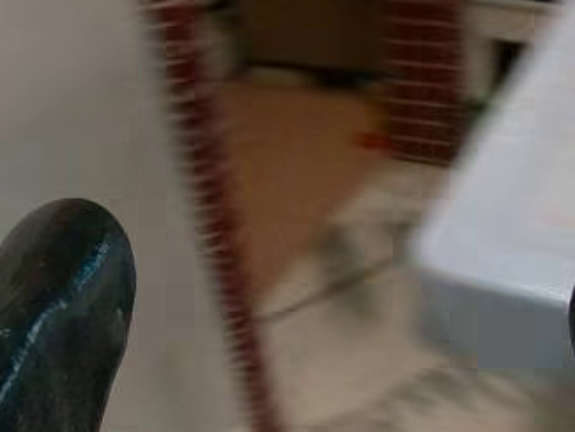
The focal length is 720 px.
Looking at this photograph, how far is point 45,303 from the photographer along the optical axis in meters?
0.074

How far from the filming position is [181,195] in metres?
0.834

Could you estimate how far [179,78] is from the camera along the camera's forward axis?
80.4cm

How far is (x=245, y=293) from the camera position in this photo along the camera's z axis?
898mm

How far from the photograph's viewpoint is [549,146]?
348mm

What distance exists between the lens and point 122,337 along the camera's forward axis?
3.87 inches

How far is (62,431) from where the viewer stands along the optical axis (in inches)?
2.96

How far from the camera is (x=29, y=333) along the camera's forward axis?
6.9 centimetres
